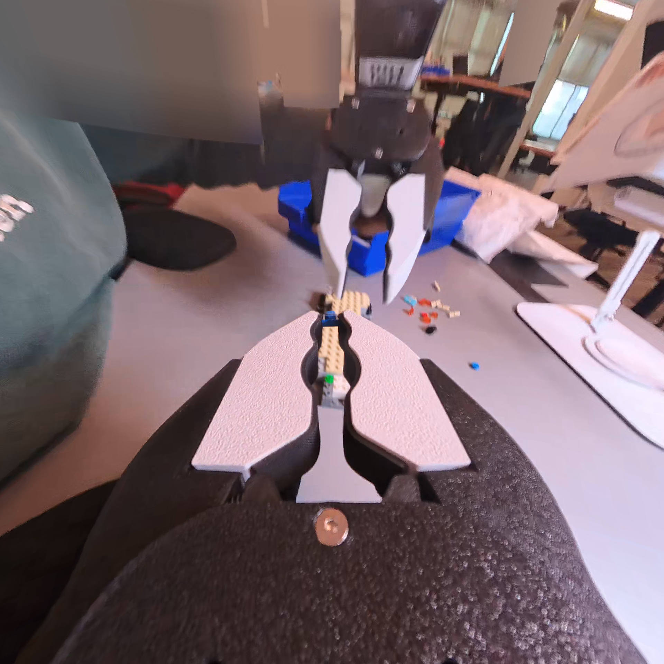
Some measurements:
Is the blue bin at (370, 251) less than 800mm away from where the picture was taken? yes
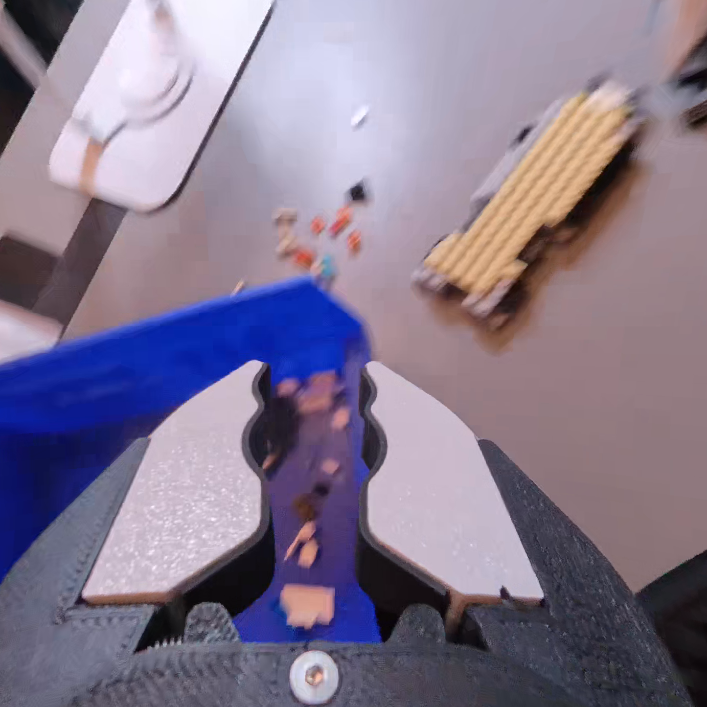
Is the blue bin at (92, 383) less than 160mm away from where the picture was taken? no
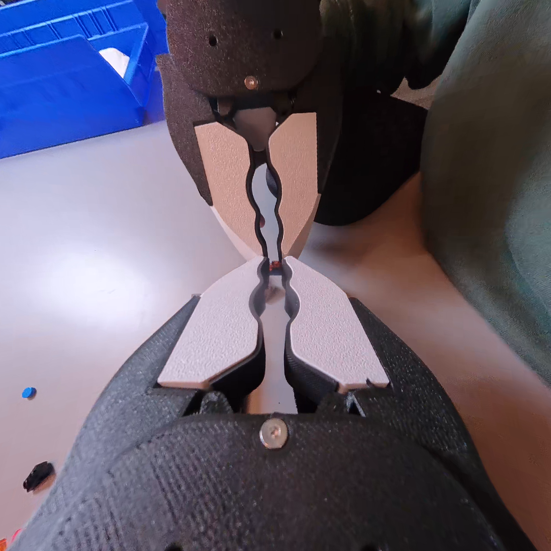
Is the spot at pixel (441, 26) less than 130mm away from where the picture was taken? no
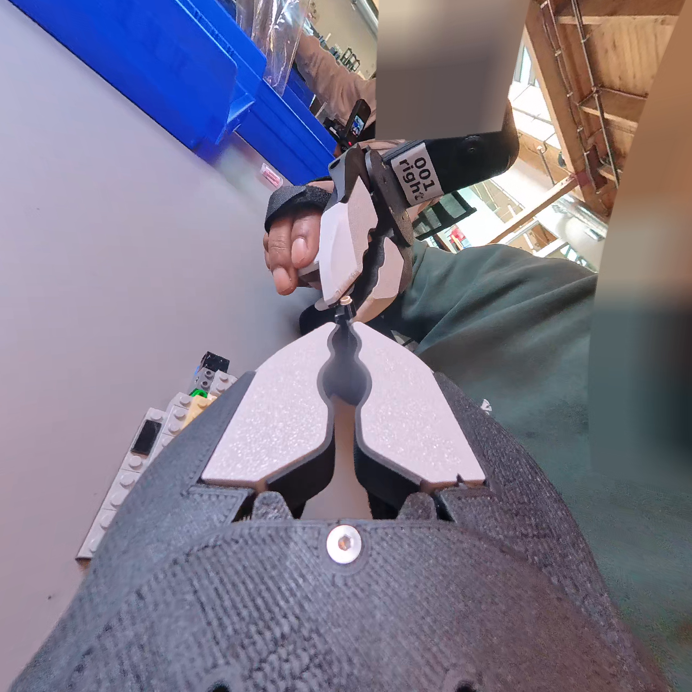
Is the tan pin at (346, 299) less than 60mm away from where the picture was taken? no
